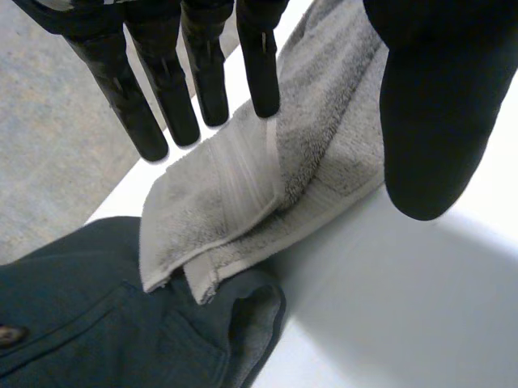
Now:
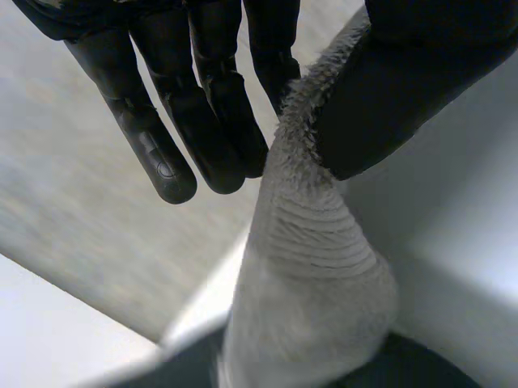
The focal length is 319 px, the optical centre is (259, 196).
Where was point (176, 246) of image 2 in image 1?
[47, 182]
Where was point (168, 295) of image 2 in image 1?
[41, 233]
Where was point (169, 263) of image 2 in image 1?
[40, 199]
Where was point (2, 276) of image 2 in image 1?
out of view
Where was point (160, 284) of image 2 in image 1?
[30, 221]
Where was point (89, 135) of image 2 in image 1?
out of view
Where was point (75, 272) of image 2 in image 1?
out of view
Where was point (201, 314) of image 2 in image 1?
hidden
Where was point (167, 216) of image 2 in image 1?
[34, 147]
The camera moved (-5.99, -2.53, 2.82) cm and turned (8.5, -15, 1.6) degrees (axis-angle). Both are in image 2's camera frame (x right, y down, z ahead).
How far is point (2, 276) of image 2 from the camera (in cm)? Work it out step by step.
Match in image 1: out of view, so can't triangulate
Estimated depth: about 51.0 cm
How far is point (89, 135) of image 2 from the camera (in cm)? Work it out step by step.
Match in image 1: out of view, so can't triangulate
Estimated depth: about 55.1 cm
